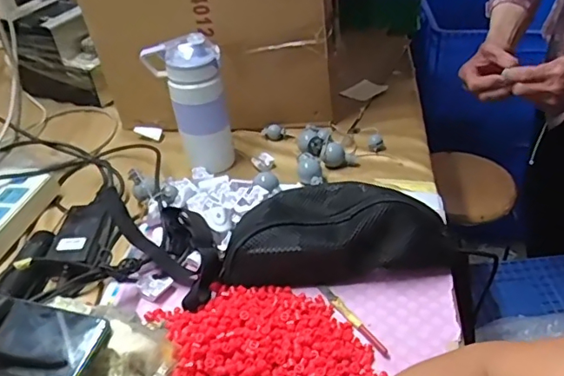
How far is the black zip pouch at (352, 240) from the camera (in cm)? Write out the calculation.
Edges: (222, 261), (456, 240)
Physical size ~ 27.6 cm
Apparent size = sqrt((456 - 222)**2 + (261 - 240)**2) = 235 px
Focal length ~ 530 px
Depth = focal length * physical size / apparent size = 530 * 27.6 / 235 = 62.2 cm
